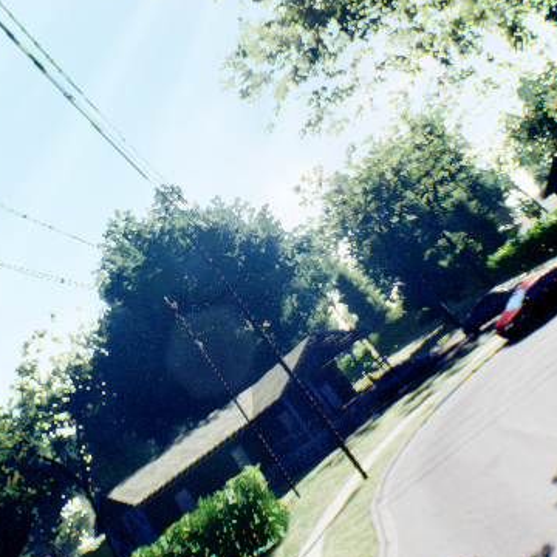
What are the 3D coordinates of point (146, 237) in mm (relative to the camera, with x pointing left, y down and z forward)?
(14651, -4591, 52438)

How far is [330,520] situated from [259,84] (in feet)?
54.9

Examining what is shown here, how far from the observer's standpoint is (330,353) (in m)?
38.5

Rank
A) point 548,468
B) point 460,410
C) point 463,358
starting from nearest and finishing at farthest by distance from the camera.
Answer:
point 548,468
point 460,410
point 463,358

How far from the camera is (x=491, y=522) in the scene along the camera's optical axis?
33.7ft

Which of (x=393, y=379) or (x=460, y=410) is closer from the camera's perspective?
(x=460, y=410)

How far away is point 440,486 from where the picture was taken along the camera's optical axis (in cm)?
1388

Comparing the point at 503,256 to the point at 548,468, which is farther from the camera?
the point at 503,256

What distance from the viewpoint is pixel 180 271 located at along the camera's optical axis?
196 feet

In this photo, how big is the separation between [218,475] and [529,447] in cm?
2637

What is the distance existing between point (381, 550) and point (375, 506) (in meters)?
3.82

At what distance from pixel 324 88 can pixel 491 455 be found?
12.4m

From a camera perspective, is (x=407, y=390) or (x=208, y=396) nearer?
(x=407, y=390)

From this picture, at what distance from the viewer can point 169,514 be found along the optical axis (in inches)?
1259

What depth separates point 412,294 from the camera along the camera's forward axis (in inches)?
2430

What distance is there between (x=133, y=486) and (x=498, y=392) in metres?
24.6

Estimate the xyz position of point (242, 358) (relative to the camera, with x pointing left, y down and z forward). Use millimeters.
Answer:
(4348, 8463, 55038)

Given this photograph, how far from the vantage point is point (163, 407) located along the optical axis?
49.4 meters

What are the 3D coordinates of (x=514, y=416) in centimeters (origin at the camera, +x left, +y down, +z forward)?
(-631, 369, 1482)

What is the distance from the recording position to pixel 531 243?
51311mm

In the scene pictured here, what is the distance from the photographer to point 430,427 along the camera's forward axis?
66.7 feet

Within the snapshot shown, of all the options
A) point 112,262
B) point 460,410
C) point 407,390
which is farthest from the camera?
point 112,262

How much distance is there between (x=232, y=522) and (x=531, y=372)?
1212cm
